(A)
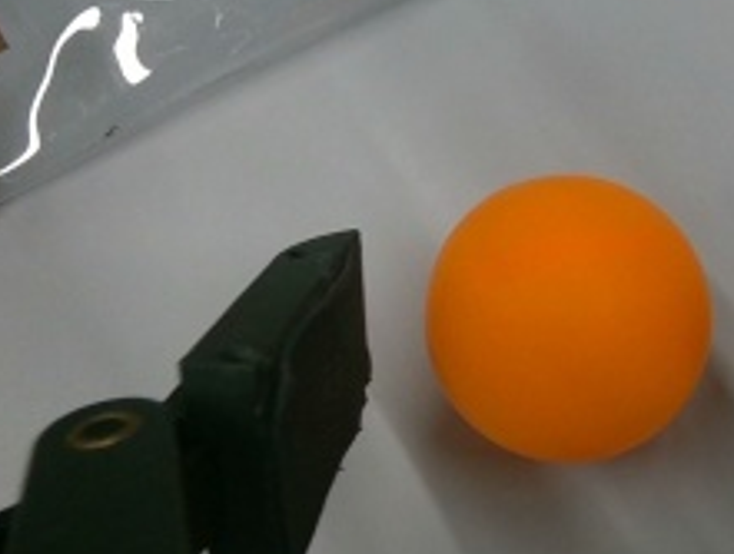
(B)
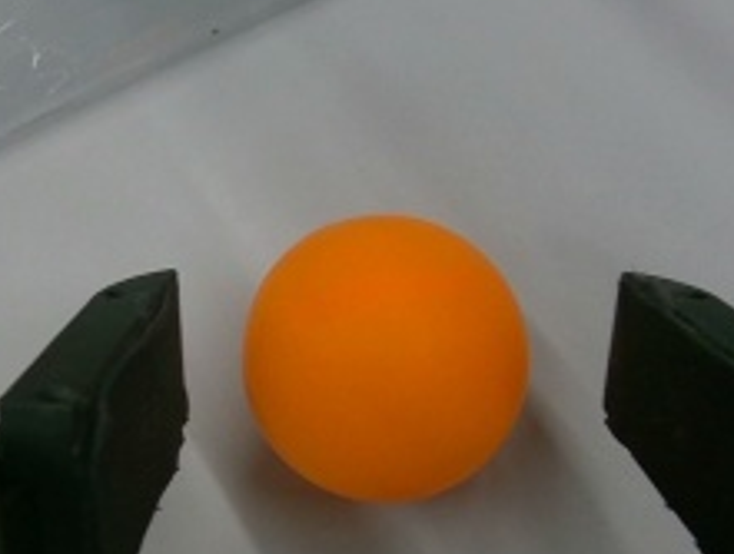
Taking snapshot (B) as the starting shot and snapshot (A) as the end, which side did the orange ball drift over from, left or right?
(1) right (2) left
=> 2
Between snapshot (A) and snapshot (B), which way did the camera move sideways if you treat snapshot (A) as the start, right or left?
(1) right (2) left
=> 1
